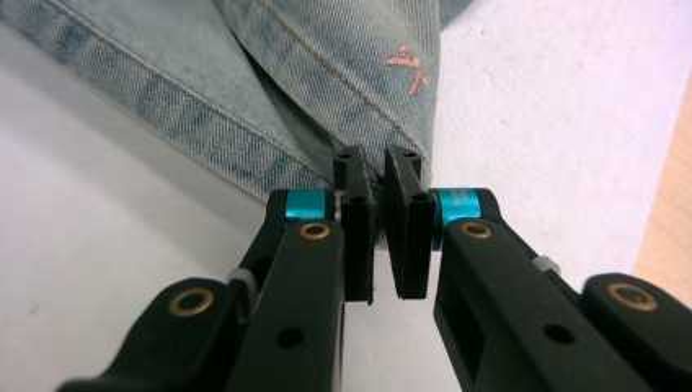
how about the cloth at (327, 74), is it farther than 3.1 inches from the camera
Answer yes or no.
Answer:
Yes
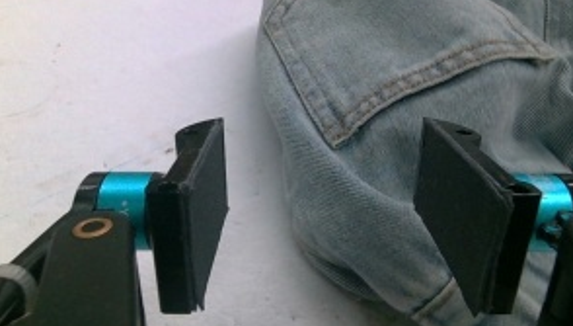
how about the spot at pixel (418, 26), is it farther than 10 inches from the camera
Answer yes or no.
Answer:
No
